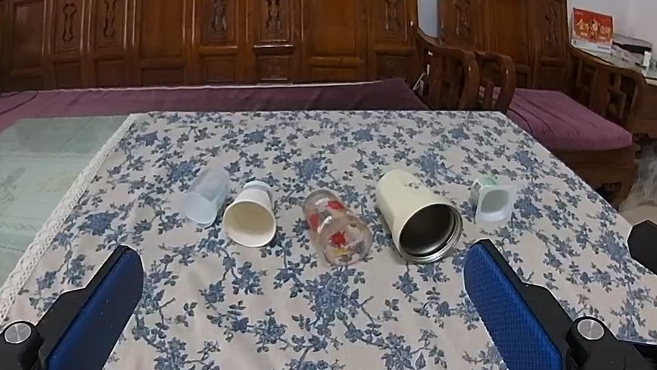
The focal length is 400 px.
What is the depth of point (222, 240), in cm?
53.0
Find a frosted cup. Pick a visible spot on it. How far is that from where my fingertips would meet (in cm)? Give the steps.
Where the fingertips would meet: at (304, 237), depth ≈ 13.1 cm
Frosted cup: at (206, 195), depth ≈ 55.6 cm
Ahead = object depth - fingertip depth = 55.6 - 13.1 = 42.5 cm
Right of the fingertips ≈ -14.0 cm
Down from the fingertips ≈ 5.3 cm
Distance = sqrt(ahead^2 + right^2 + down^2) = sqrt(42.5^2 + (-14.0)^2 + 5.3^2) = 45.1 cm
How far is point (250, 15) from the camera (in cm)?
155.9
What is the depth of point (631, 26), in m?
1.631
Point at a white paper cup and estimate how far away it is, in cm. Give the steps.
Location: (249, 224)
Edge pixels: (234, 200), (274, 232)
Size in the image = sqrt((274 - 234)^2 + (232 - 200)^2) = 51 px
Actual size ≈ 6.9 cm
Depth = focal length * actual size / size in the image = 400 * 6.9 / 51 = 54.1 cm
